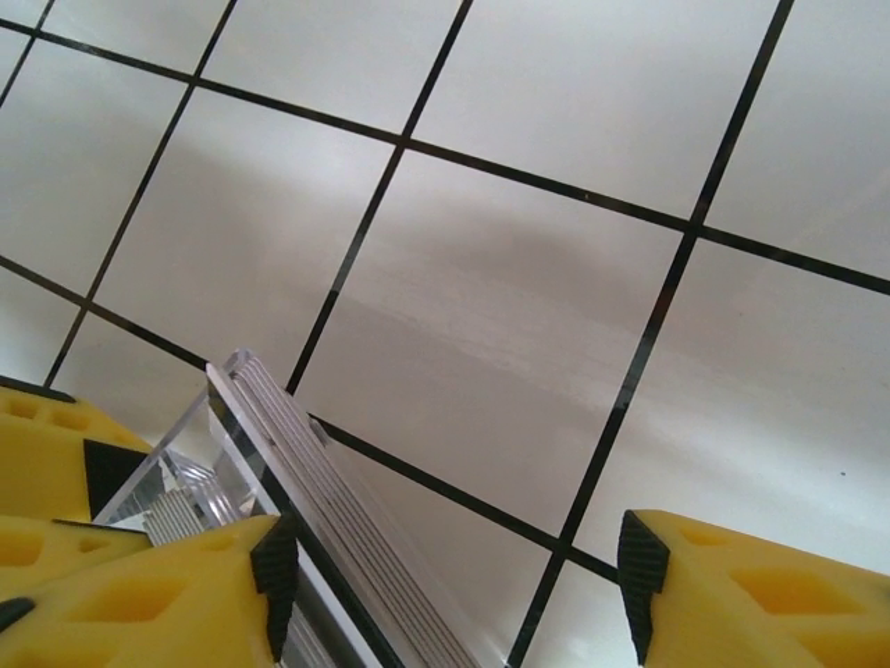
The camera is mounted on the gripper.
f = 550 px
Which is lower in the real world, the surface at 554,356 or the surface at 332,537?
the surface at 554,356
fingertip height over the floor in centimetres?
around 7.1 cm
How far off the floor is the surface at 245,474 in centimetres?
around 6.8 cm
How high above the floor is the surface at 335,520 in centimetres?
around 7.5 cm
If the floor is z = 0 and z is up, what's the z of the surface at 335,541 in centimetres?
around 7.6 cm
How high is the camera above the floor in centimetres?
around 16.6 cm
